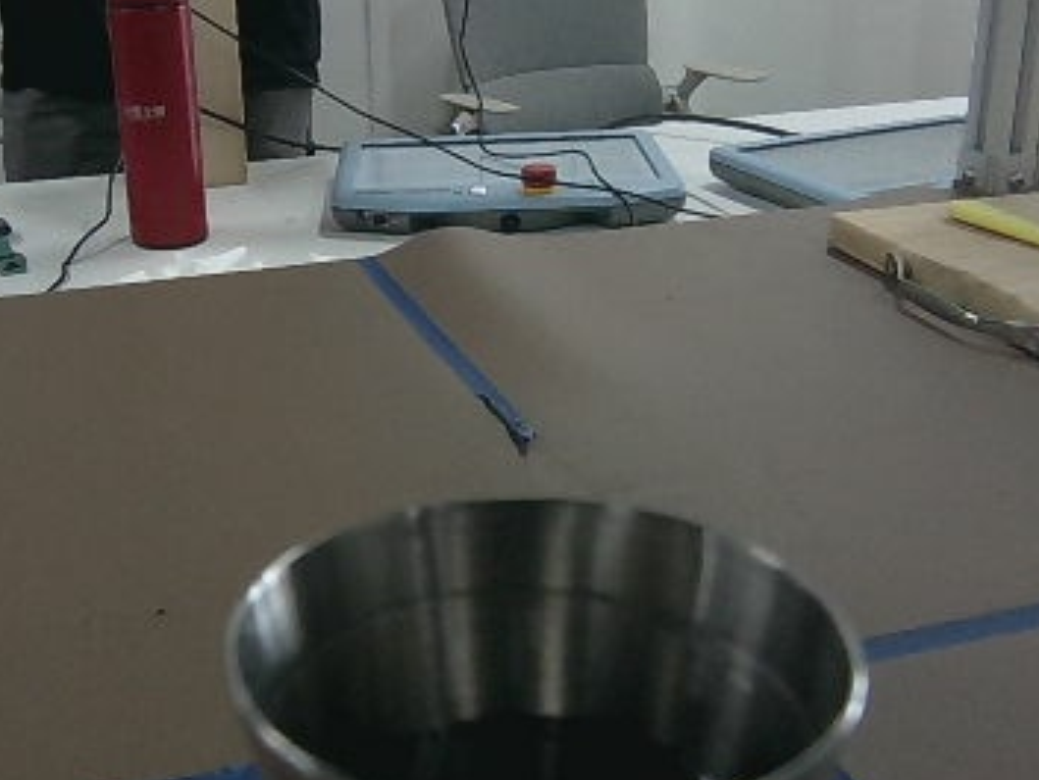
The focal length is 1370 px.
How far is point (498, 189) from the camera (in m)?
1.148
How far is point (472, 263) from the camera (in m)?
0.710
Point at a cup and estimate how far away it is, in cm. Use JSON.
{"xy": [551, 728], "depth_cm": 20.5}
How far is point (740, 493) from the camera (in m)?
0.467
